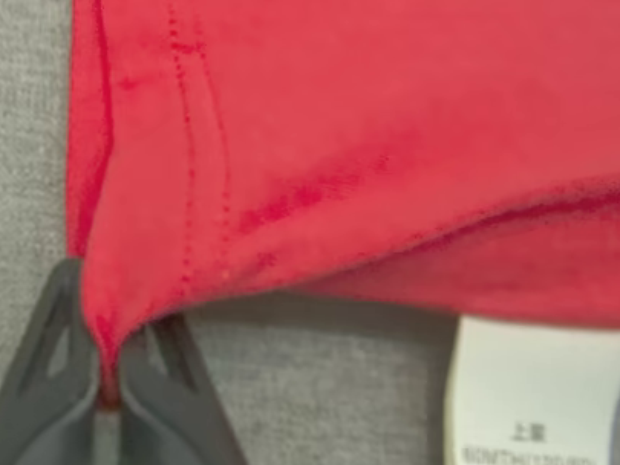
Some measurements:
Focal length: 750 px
> what depth is the spot at (588, 14) at
Measure in inches. Digits only.
6.7
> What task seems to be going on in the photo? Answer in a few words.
Handling a red garment
> What is the depth value of the spot at (221, 124) (inches)? Digits only.
4.8
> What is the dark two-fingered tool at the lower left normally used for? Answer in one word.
Gripping
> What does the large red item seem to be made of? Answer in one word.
Fabric
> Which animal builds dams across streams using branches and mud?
The beaver
